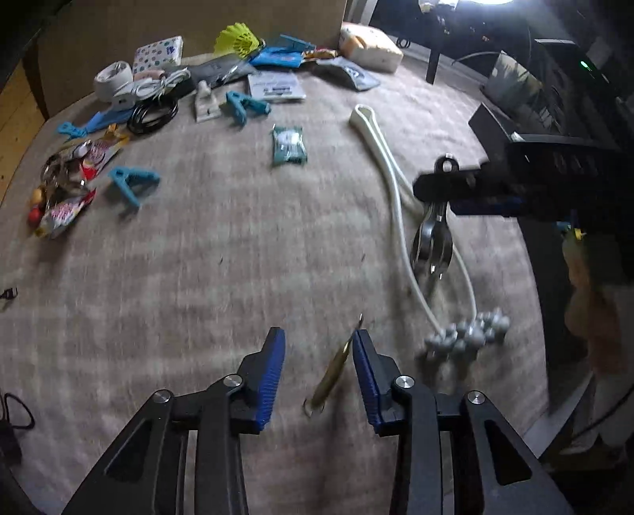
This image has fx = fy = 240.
Depth reading at the clip near (432,246) in m? Answer in JSON.
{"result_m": 0.159}

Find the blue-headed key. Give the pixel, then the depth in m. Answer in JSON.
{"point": null, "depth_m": null}

Any idea how far the spot at pixel (214,263) is from the spot at pixel (300,346) in m? Answer in JSON.
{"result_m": 0.077}

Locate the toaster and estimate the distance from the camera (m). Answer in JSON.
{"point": null, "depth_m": null}

